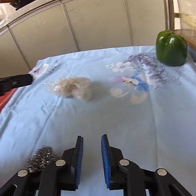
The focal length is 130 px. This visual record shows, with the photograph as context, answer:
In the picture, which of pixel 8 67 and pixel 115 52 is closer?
pixel 115 52

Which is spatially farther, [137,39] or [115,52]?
[137,39]

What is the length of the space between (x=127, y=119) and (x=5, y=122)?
288 mm

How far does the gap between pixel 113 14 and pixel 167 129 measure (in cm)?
79.9

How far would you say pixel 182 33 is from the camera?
1.052ft

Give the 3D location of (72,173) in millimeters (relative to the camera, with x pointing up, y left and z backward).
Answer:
(-47, 16, -67)

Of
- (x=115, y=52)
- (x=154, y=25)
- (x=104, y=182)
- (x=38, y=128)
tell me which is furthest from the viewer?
(x=154, y=25)

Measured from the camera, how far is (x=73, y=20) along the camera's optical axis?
0.678 meters

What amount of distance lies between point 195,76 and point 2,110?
0.507 m

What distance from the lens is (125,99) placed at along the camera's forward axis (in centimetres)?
23.1

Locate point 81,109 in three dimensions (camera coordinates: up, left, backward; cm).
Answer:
(-2.2, 3.0, -23.5)

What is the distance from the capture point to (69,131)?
20.4 cm

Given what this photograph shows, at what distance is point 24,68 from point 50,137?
2.756 ft

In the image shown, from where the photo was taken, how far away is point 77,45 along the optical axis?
808 millimetres

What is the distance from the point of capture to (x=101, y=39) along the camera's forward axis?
2.639 ft

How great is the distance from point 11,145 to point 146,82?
0.317 m

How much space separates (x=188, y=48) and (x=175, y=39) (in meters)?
0.135

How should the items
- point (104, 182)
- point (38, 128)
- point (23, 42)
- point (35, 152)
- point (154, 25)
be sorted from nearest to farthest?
point (104, 182), point (35, 152), point (38, 128), point (23, 42), point (154, 25)

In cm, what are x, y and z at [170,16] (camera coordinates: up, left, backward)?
(29.5, -26.1, -31.8)

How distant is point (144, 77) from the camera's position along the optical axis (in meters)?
0.262

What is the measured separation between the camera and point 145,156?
0.483ft

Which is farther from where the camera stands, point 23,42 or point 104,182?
point 23,42

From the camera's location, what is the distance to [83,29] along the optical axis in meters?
0.735
